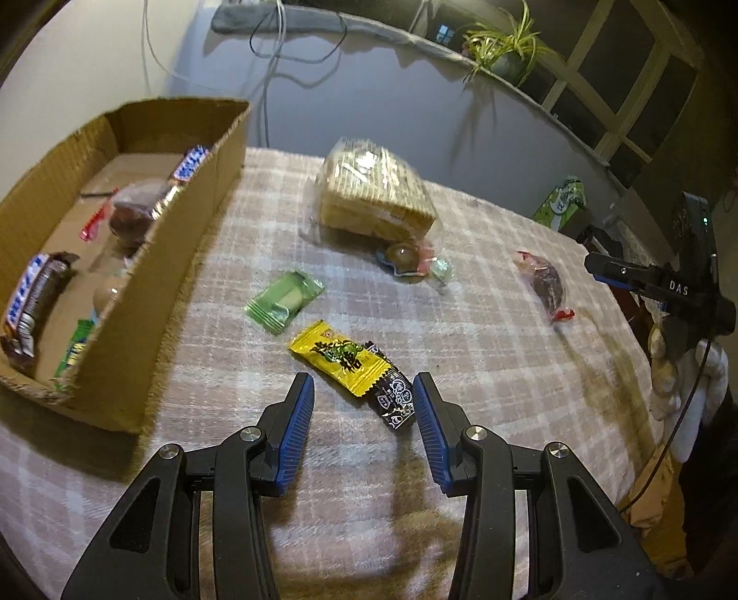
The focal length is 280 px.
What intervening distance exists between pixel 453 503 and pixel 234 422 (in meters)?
0.119

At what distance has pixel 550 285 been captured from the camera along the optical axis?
24.7cm

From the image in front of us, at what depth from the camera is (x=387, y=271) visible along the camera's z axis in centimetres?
20.6

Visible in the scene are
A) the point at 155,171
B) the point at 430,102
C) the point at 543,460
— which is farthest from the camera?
the point at 430,102

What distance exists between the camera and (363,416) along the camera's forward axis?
0.136 meters

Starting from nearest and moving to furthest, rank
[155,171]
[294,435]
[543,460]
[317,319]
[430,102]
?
[543,460] → [294,435] → [317,319] → [155,171] → [430,102]

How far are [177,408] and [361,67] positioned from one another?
687 millimetres

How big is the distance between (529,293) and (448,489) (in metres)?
0.252

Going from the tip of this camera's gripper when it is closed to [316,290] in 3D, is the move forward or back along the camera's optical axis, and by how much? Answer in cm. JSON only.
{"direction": "forward", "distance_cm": 4.4}

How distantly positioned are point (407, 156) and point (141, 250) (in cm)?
73.5

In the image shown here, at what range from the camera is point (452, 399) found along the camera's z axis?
0.521ft

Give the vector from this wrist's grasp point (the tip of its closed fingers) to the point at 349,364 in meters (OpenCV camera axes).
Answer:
(-0.007, -0.005, 0.012)

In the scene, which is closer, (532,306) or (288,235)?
(288,235)

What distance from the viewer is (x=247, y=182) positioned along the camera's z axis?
21.7 cm

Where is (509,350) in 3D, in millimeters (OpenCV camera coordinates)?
(116, 34, 201)

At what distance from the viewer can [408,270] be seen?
0.666 ft

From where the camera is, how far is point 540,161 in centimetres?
69.2

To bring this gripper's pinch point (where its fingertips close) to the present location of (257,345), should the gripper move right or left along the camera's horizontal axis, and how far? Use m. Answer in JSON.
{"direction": "left", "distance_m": 0.056}

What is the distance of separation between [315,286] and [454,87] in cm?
67.3

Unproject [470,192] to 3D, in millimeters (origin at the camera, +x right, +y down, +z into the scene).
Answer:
(335, -356, 793)

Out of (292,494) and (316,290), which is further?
(316,290)

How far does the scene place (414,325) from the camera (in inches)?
7.29

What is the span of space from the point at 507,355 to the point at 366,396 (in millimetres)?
123

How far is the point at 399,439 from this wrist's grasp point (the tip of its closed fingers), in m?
0.038

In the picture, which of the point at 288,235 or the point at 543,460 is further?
the point at 288,235

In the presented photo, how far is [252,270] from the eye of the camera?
16.8 cm

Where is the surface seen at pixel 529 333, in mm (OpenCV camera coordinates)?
(148, 23, 222)
